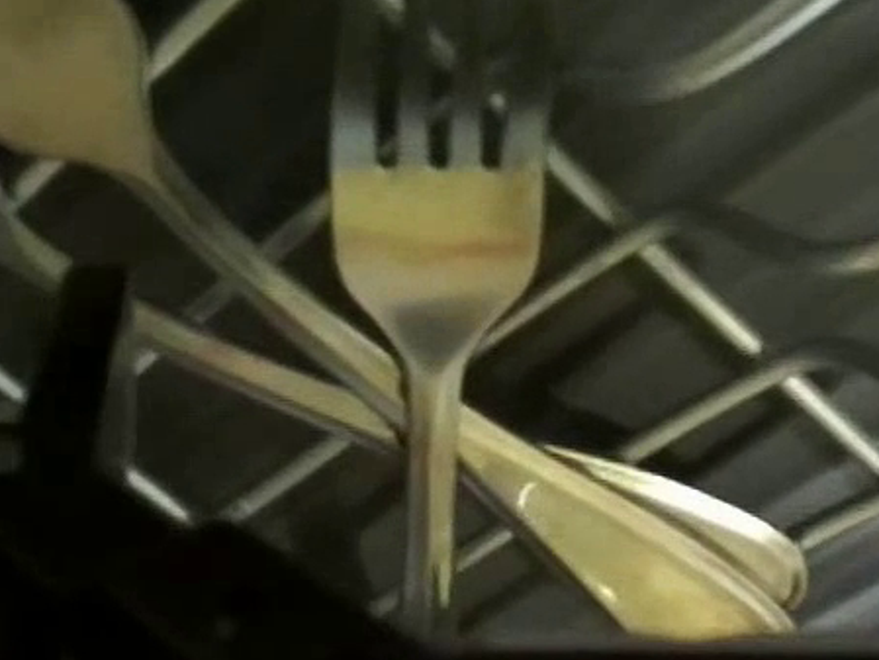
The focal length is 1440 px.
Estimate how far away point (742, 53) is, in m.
0.187
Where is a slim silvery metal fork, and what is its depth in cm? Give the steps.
Pixel: (435, 159)
Edge pixels: (335, 258), (537, 264)
Size in pixels = sqrt((537 - 335)^2 + (264 - 258)^2) = 202 px
Actual size ≈ 2.5 cm
Depth = focal length * actual size / size in pixels = 1440 * 2.5 / 202 = 17.8 cm
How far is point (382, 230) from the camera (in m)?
0.179
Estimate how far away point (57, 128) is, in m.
0.187
